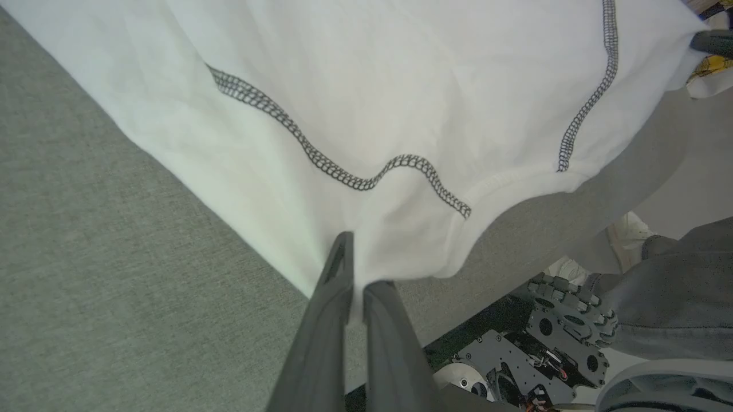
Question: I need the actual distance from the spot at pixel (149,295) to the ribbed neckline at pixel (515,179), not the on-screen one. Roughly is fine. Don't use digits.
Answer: Twenty-one centimetres.

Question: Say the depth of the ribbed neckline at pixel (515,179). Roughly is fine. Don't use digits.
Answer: Eighteen centimetres.

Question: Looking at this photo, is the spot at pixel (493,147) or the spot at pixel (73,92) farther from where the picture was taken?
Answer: The spot at pixel (493,147).

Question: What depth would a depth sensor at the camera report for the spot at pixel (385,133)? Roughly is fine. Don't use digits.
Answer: Sixteen centimetres.

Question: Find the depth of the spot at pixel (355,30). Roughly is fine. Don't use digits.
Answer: Eighteen centimetres.

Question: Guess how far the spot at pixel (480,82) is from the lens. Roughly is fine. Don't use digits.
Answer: Nineteen centimetres.

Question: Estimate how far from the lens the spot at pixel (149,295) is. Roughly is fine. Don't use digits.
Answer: Eleven centimetres.

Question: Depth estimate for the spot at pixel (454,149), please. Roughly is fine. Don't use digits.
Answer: Seventeen centimetres.

